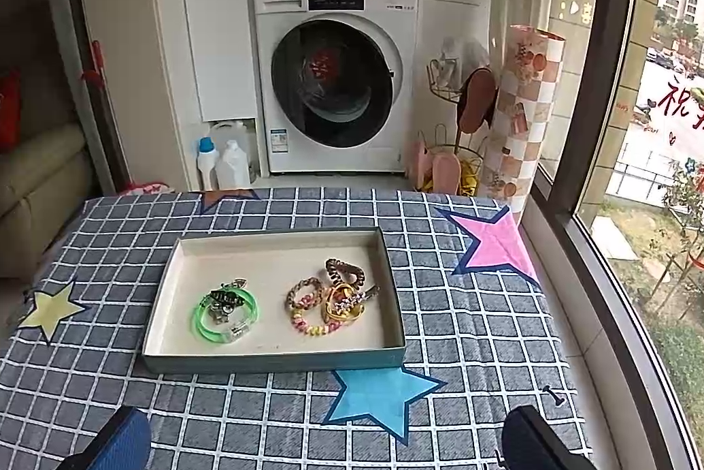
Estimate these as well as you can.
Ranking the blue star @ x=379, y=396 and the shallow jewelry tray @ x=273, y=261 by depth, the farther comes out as the shallow jewelry tray.
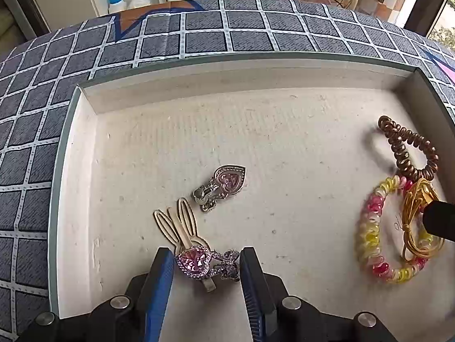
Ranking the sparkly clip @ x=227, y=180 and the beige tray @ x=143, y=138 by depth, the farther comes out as the beige tray.
